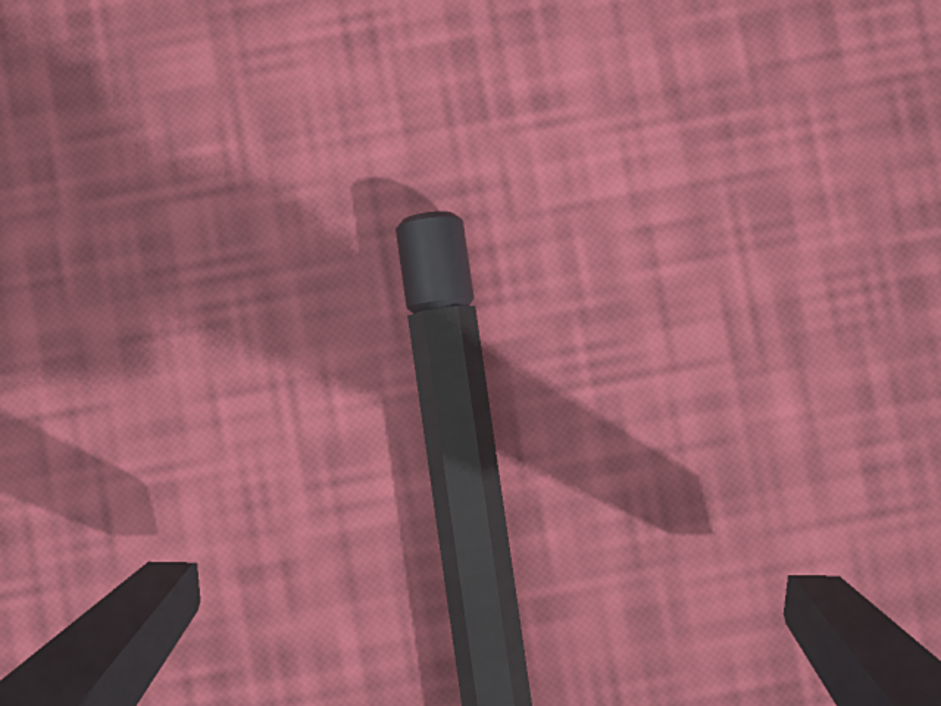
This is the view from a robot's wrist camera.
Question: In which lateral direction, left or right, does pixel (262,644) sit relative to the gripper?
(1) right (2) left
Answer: (2)

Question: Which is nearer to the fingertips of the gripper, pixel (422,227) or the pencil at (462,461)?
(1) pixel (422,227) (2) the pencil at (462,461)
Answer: (2)

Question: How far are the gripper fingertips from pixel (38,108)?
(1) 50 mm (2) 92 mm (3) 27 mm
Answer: (2)

